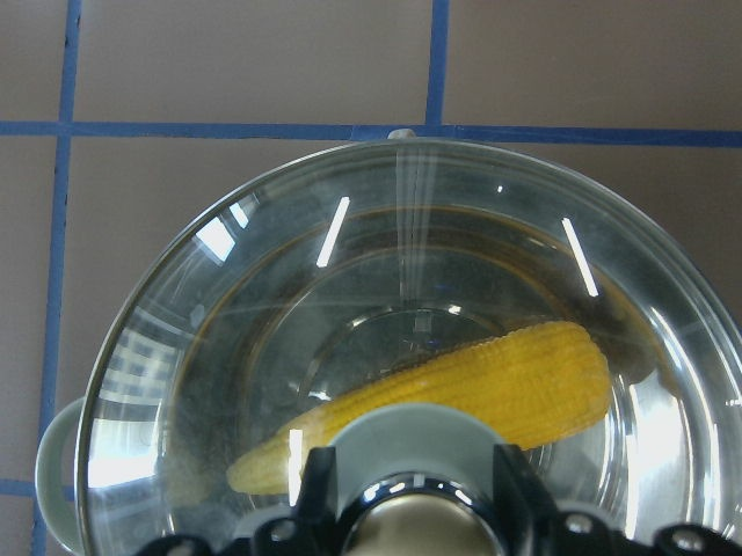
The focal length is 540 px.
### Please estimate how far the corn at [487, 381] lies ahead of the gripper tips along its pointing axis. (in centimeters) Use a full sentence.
In the pointing direction, the distance still to close between the jaws and the corn at [487, 381] is 7.1 cm.

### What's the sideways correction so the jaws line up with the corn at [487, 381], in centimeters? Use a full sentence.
The left/right gap between the gripper fingers and the corn at [487, 381] measures 3.6 cm to the right.

